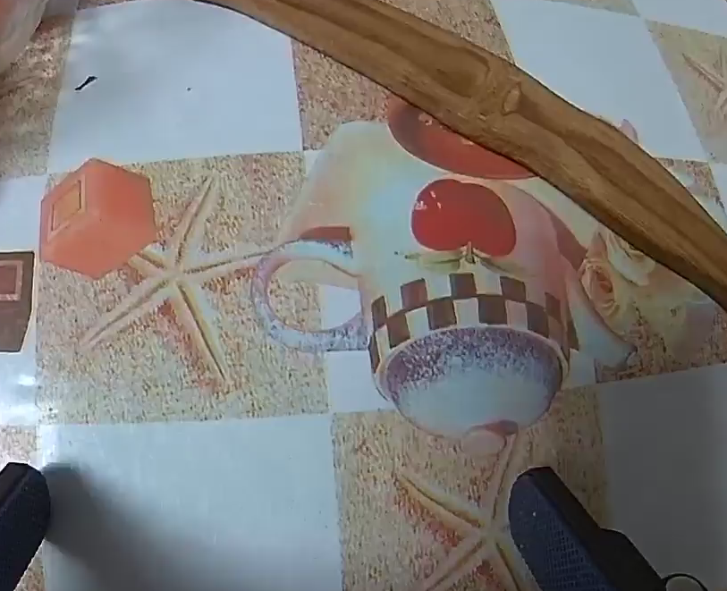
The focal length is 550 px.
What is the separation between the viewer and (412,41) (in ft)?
0.449

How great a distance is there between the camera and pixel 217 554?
0.102 m

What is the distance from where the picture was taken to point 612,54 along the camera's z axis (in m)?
0.161

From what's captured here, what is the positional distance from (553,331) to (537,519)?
0.047 meters

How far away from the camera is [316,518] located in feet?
0.354

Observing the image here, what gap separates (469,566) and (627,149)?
0.113 m

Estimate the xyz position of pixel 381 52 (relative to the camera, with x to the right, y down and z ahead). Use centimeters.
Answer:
(0.6, -6.3, 13.4)

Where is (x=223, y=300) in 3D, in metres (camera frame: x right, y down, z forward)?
(-0.031, 0.001, 0.118)

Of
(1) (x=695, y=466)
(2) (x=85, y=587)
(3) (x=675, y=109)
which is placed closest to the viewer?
(2) (x=85, y=587)

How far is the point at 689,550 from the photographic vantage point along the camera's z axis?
117 mm

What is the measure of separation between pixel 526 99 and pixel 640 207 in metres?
0.041

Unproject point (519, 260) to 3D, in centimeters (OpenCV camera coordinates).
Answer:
(3.8, -0.9, 13.2)

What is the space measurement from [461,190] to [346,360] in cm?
5.2

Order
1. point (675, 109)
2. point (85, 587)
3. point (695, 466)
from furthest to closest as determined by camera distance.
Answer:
1. point (675, 109)
2. point (695, 466)
3. point (85, 587)

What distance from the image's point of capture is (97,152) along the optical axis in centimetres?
12.4

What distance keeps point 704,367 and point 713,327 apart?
0.041 feet

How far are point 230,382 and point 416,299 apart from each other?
1.78 inches

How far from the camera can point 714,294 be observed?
135mm

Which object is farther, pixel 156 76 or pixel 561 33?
pixel 561 33

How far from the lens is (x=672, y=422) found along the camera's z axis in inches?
4.97

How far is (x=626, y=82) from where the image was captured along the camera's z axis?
0.518 feet

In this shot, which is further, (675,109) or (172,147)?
(675,109)

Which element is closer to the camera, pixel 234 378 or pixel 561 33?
pixel 234 378
